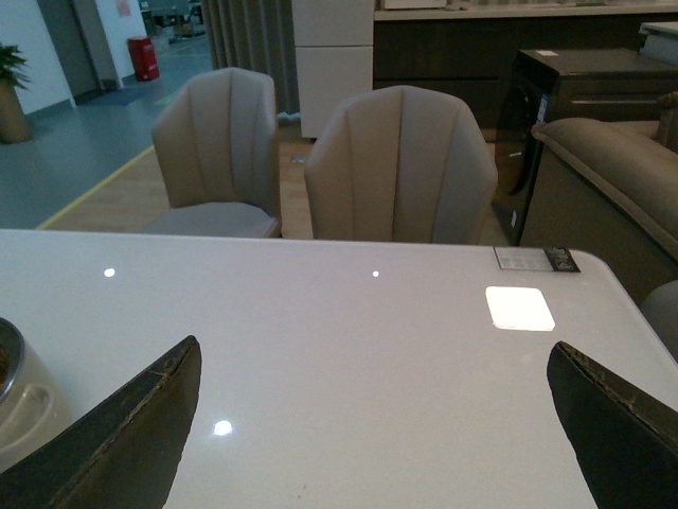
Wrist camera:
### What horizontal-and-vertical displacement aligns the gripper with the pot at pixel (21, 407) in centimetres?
28.0 centimetres left; 21.9 centimetres down.

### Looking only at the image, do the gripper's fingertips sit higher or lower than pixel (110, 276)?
Lower.

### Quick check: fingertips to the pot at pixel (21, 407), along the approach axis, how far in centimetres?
16.9 centimetres.

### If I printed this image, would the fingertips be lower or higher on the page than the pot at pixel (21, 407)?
Higher.

